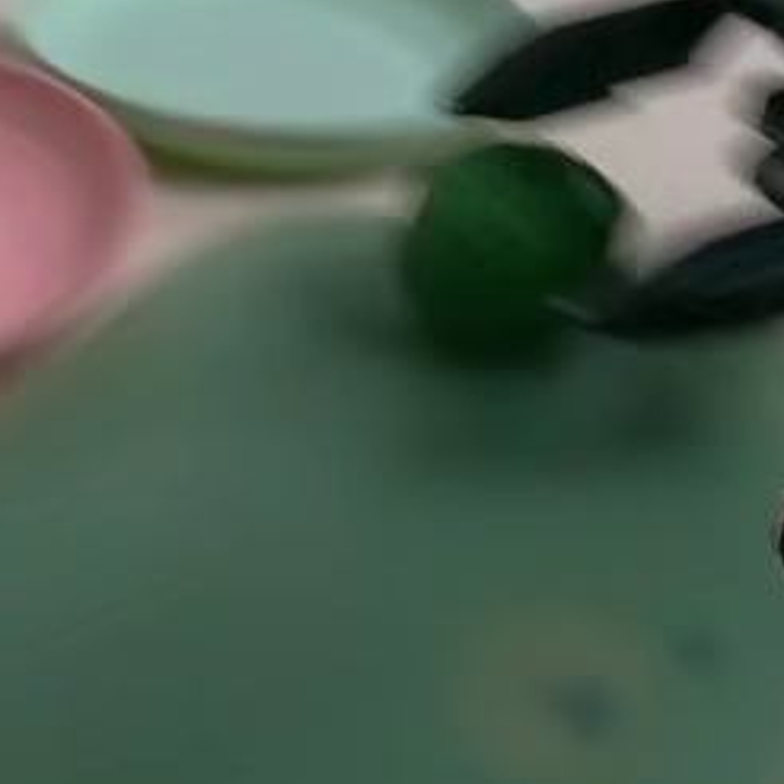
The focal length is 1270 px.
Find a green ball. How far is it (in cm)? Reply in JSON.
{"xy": [517, 227], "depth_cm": 29.9}
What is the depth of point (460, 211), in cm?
30.5
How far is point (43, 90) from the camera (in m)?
0.406
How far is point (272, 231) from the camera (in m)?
0.383
